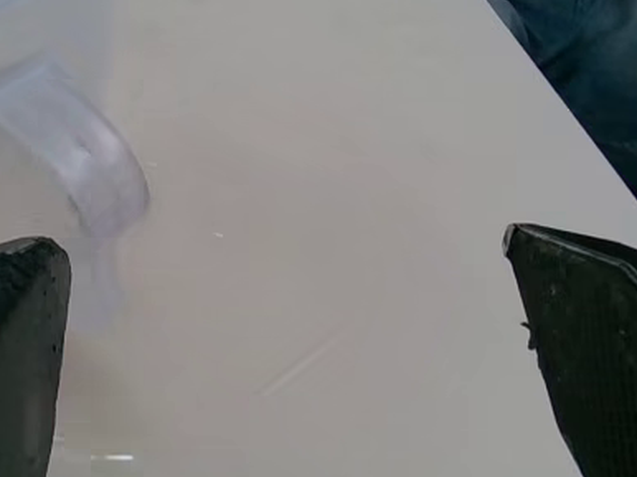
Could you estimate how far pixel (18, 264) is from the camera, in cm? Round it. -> roughly 8 cm
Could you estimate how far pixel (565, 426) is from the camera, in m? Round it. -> roughly 0.09 m
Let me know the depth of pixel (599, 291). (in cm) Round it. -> roughly 8 cm
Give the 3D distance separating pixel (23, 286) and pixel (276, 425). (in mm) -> roughly 105 mm
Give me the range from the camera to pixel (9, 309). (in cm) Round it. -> roughly 7 cm
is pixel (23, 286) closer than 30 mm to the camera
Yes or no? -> no
